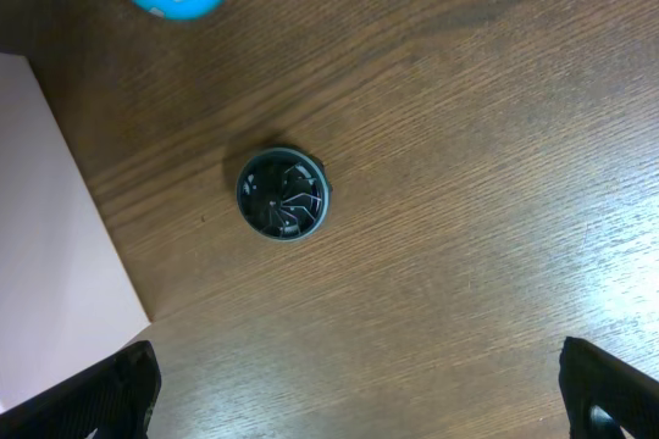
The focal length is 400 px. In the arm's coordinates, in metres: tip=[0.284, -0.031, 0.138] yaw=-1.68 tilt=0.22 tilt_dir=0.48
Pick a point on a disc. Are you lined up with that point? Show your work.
Disc: pixel (281, 196)
Spot straight below the gripper: (380, 216)
Offset right in the image ≈ -0.053 m
Offset up in the image ≈ 0.015 m
Image right, in the arm's axes = (cos(yaw), sin(yaw)) = (cos(-1.68), sin(-1.68)) = (-0.109, -0.994)
Image up, in the arm's axes = (-sin(yaw), cos(yaw)) = (0.994, -0.109)
Move = offset right × image right + offset up × image up = -0.053 × (-0.109, -0.994) + 0.015 × (0.994, -0.109) = (0.021, 0.051) m
Goal = tip + move = (0.284, -0.031) + (0.021, 0.051) = (0.305, 0.020) m
Length of the move = √(0.021² + 0.051²) = 0.055 m
Lined up (within 0.02 m)? 0.055 ≥ 0.02, so no
